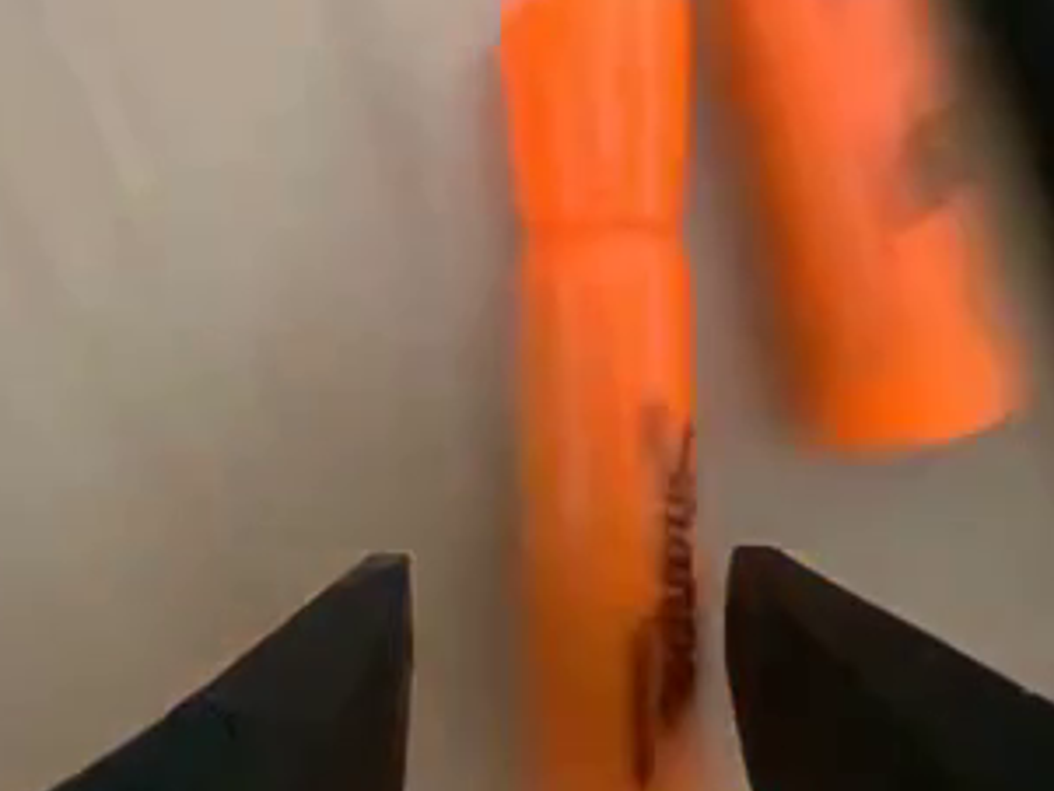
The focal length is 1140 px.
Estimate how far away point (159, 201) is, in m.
0.117
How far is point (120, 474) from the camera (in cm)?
11.7
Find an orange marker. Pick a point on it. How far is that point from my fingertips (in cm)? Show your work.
Where the fingertips would meet: pixel (562, 596), depth ≈ 10.9 cm
Orange marker: pixel (597, 26), depth ≈ 10.7 cm
Forward = object depth - fingertip depth = 10.7 - 10.9 = -0.2 cm
Right of the fingertips ≈ 0.3 cm
Down from the fingertips ≈ -5.4 cm
Distance = sqrt(forward^2 + right^2 + down^2) = sqrt((-0.2)^2 + 0.3^2 + (-5.4)^2) = 5.4 cm
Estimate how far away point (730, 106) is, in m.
0.123
